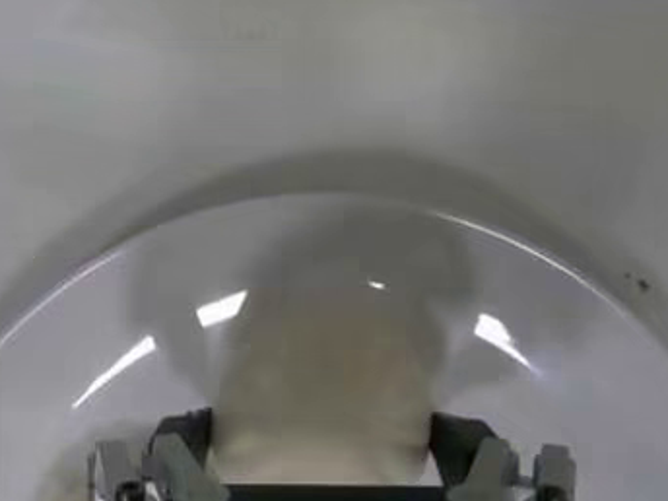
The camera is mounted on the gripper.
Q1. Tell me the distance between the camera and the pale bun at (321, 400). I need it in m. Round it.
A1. 0.24

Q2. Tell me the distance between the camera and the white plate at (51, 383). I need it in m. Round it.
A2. 0.22

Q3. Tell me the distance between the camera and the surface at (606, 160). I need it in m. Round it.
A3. 0.26

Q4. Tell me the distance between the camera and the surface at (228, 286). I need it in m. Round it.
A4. 0.23

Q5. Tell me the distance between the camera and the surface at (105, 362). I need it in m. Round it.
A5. 0.23

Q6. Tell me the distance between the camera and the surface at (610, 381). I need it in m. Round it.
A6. 0.24

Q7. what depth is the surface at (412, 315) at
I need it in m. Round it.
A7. 0.24

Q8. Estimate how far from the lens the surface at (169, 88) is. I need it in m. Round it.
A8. 0.25

